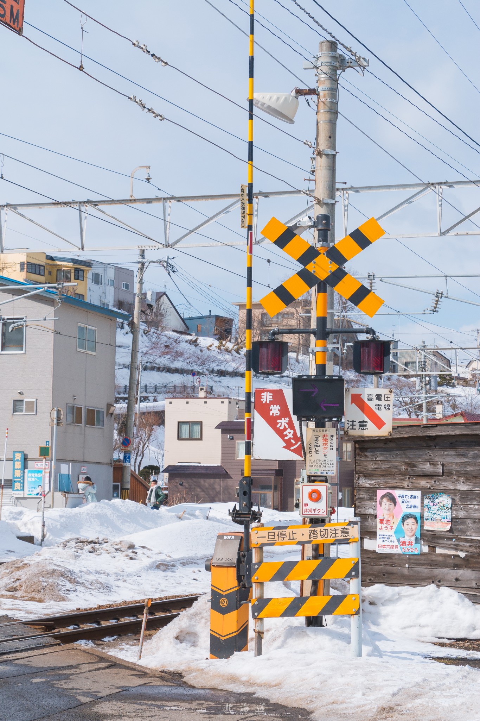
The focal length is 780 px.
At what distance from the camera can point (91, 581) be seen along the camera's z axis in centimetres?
1576

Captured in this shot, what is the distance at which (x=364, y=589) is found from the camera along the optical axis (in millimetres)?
11227

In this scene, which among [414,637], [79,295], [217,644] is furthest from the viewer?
[79,295]

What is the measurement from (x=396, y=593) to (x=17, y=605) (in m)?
6.48

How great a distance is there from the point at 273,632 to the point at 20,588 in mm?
7906

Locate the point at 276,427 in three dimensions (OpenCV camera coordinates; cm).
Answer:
(40, 73, 859)

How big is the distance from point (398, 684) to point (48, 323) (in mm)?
28650

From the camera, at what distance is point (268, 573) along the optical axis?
7.74 metres

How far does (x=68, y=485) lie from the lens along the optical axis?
1284 inches

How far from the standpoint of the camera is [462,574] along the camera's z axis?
36.6 feet

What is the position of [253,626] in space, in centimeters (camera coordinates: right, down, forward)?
(16, 301, 884)

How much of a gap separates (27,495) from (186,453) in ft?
67.9

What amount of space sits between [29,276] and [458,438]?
192 ft

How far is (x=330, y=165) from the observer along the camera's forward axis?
33.5 ft

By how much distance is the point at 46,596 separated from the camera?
14141 millimetres

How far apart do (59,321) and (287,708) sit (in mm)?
28759

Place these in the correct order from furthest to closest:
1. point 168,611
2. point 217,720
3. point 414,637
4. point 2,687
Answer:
point 168,611
point 414,637
point 2,687
point 217,720

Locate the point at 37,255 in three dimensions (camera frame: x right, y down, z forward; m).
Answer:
(-17.58, -9.09, 68.00)

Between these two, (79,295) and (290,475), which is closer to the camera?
(290,475)

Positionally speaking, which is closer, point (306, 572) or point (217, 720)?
point (217, 720)

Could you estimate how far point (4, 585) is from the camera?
1486 centimetres

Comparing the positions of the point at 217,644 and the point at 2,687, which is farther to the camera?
the point at 217,644

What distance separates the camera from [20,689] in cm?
677
